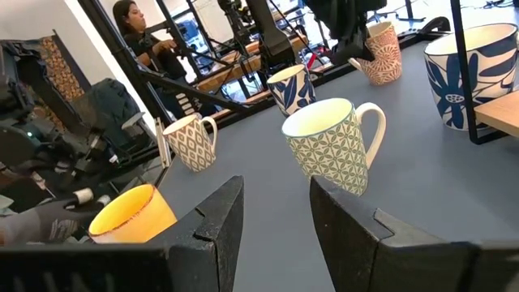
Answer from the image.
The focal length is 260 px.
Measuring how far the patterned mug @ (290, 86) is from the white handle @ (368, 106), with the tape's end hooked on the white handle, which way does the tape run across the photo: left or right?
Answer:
Left.
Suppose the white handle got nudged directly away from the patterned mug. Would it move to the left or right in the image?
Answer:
Right.
